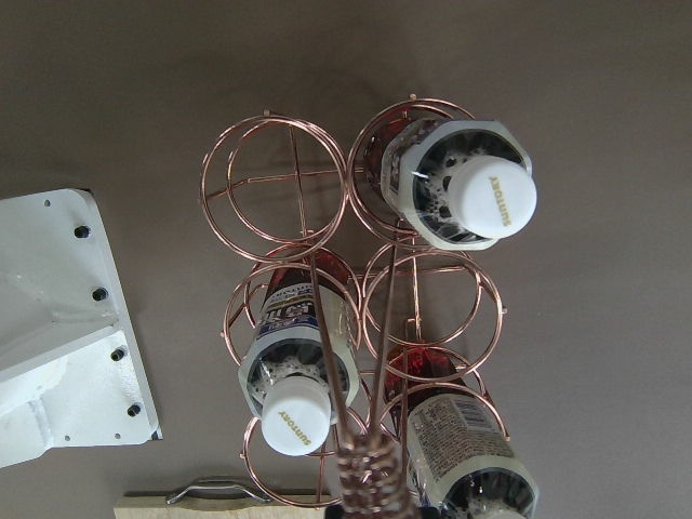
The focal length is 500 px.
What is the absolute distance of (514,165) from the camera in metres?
0.193

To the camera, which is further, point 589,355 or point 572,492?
point 572,492

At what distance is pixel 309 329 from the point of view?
0.887 feet

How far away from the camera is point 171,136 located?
42.4 cm

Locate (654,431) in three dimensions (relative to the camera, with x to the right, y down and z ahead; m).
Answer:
(0.265, 0.146, 0.430)

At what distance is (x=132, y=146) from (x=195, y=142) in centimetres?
5.7

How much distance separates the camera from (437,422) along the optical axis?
326 millimetres

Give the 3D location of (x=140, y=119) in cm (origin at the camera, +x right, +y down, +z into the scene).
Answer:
(-17.4, -12.1, 42.4)

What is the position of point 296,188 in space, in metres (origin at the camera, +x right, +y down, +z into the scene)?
(-0.041, -0.062, 0.419)

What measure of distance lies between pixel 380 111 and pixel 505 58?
9.9 cm

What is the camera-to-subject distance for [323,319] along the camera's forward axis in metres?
0.251

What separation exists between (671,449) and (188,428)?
444 millimetres

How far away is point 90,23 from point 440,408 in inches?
16.00

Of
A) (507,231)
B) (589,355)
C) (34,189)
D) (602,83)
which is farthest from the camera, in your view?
(34,189)

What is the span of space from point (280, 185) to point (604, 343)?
29.9 cm

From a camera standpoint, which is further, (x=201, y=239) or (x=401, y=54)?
(x=201, y=239)

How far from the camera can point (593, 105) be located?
14.59 inches

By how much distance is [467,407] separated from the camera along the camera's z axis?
33.8 centimetres

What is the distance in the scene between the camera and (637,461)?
43.9 cm

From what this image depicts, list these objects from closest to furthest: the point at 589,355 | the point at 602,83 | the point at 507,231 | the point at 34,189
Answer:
the point at 507,231
the point at 602,83
the point at 589,355
the point at 34,189

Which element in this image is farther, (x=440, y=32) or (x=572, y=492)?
(x=572, y=492)

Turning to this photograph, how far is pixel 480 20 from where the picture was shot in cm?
36.6

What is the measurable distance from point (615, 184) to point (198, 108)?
1.099 ft
